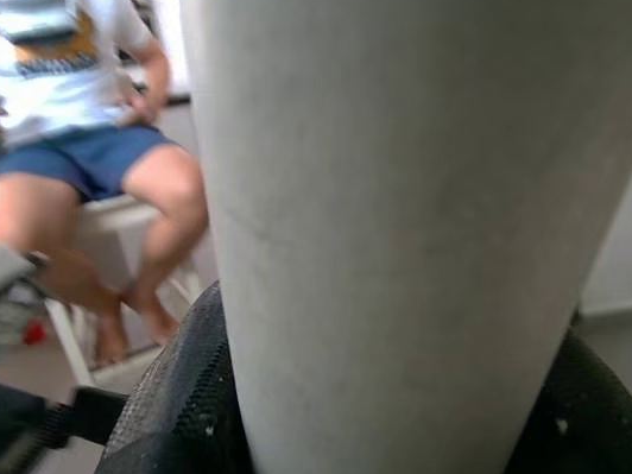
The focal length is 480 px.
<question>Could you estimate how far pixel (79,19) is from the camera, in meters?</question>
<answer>1.056m</answer>
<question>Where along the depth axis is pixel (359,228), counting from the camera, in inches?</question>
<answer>2.1in</answer>
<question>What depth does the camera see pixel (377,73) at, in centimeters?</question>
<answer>4.5cm</answer>
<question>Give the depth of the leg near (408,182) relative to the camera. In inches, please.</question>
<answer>1.9in</answer>
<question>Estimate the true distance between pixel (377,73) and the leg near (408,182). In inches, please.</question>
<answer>0.4in</answer>
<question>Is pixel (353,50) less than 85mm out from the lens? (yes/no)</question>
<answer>Yes</answer>
